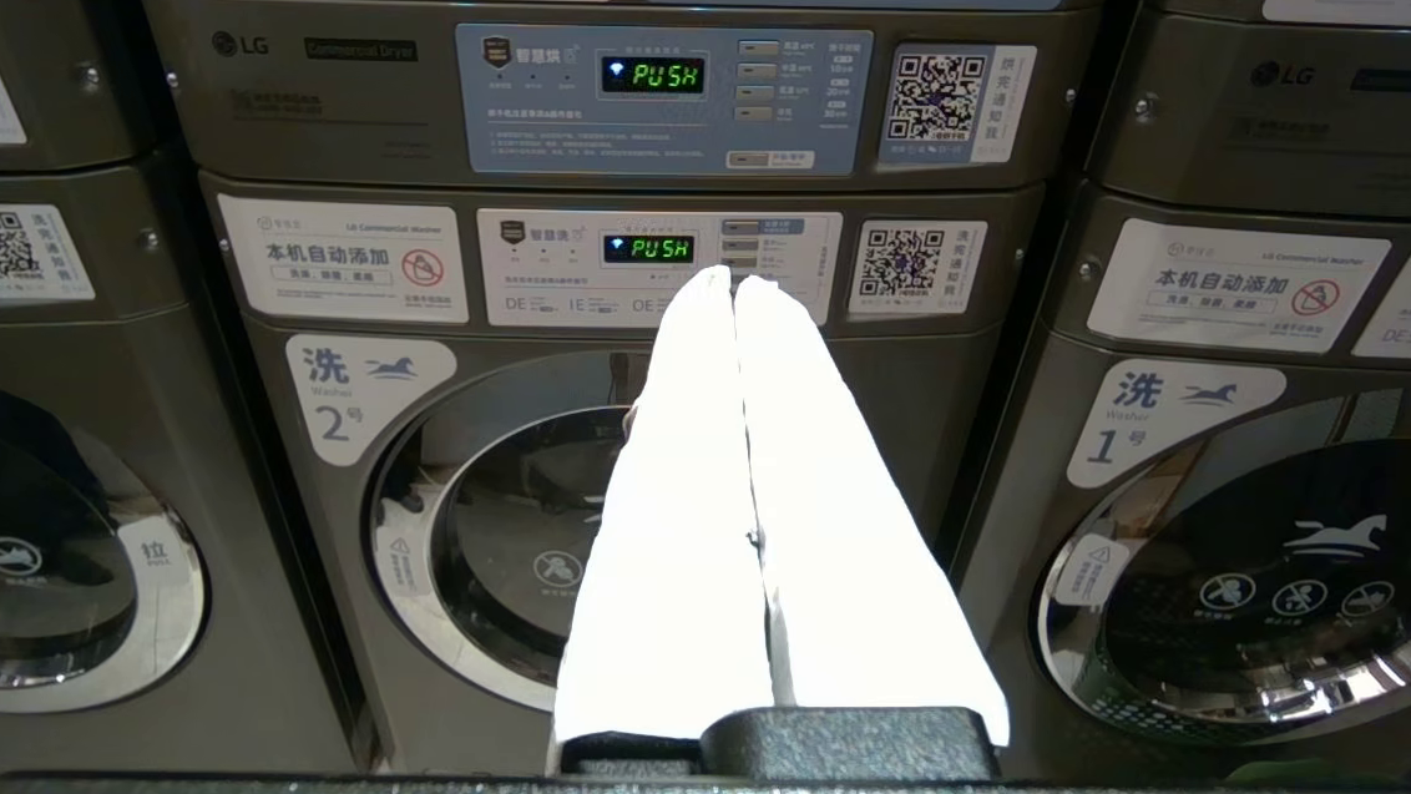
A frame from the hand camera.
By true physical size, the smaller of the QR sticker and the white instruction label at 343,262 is the QR sticker.
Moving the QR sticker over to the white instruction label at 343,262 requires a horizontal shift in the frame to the left.
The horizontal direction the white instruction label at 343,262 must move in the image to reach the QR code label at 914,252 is right.
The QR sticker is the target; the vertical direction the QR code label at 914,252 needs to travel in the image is up.
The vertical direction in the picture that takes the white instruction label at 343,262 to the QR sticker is up.
